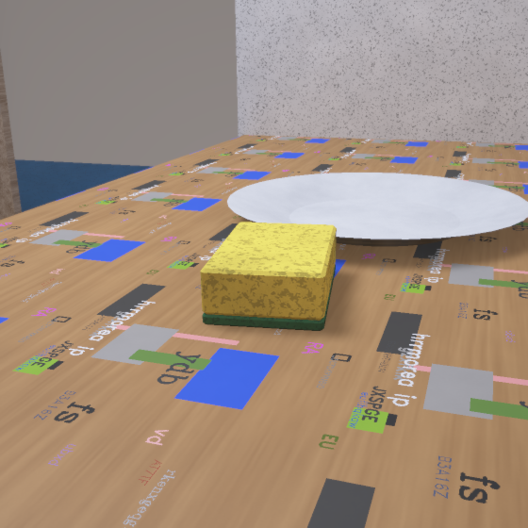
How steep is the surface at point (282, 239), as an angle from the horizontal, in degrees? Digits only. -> 0
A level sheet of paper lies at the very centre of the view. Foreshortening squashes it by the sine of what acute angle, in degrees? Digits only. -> 18
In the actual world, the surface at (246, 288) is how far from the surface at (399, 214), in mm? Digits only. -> 278
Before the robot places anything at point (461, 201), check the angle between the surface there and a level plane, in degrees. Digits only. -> 18
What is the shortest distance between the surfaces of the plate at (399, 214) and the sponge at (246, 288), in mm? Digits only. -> 13
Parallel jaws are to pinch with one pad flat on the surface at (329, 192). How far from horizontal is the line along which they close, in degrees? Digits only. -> 73
